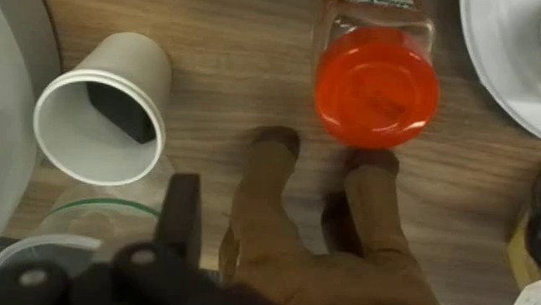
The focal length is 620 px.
Operator: Is the surface at (382, 143) farther from the camera than the surface at (311, 209), or is it the other way around?
Robot: Of the surface at (382, 143) and the surface at (311, 209), the more distant from the viewpoint is the surface at (311, 209).
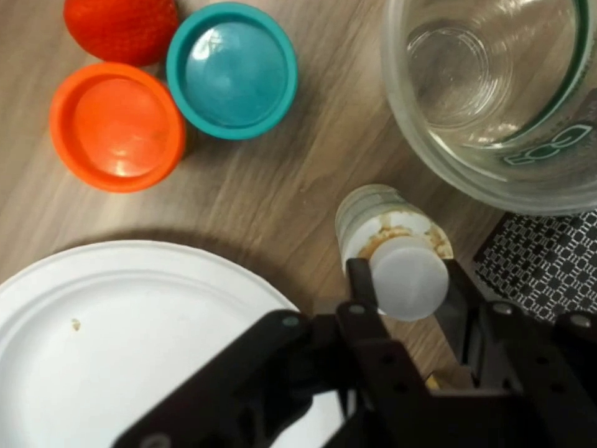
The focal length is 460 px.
Operator: Is the surface at (384, 251) farther from the camera than the surface at (286, 26), or is it the other way around?
Robot: Of the surface at (384, 251) and the surface at (286, 26), the more distant from the viewpoint is the surface at (286, 26).
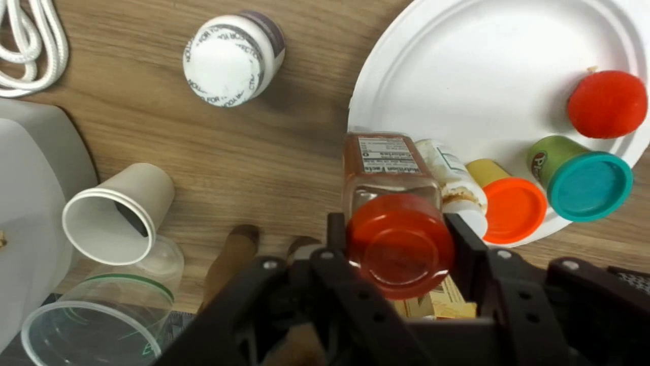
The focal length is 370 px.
Operator: Is the surface at (355, 255) farther from the camera than the surface at (495, 38), or is it the other way around?
Robot: Of the surface at (355, 255) and the surface at (495, 38), the more distant from the viewpoint is the surface at (495, 38).
